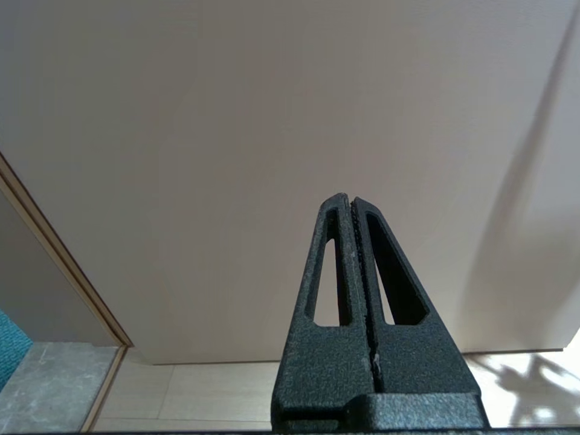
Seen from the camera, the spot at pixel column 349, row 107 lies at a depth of 49.1cm.
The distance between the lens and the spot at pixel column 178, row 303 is 77.8cm.
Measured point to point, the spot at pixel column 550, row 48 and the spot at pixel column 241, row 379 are 81.7cm apart.
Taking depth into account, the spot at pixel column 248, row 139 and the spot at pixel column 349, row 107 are 14.0cm apart.
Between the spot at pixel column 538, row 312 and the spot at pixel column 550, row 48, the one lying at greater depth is the spot at pixel column 538, row 312.
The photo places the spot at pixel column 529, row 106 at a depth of 46.7cm.
